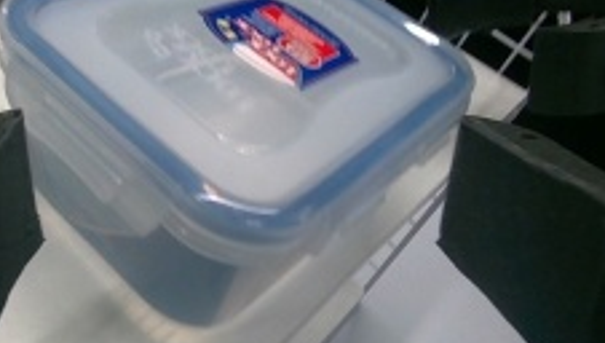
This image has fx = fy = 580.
The point at column 319, row 231 is at a depth of 13.3 centimeters.
Comparing the point at column 78, row 6 with the point at column 14, row 183, the object at greater depth is the point at column 78, row 6.
Weighing the point at column 204, row 127 against the point at column 464, row 290 for camera distance, the nearer is the point at column 204, row 127.
From the camera's viewpoint, the farther of the point at column 52, row 46 and the point at column 408, row 127 is the point at column 408, row 127.
Straight-line distance, the point at column 52, row 46 to the point at column 78, row 6: 2.0 centimeters.
As the crow flies, the point at column 464, row 290 to the point at column 408, row 127 is 37.3 centimeters.
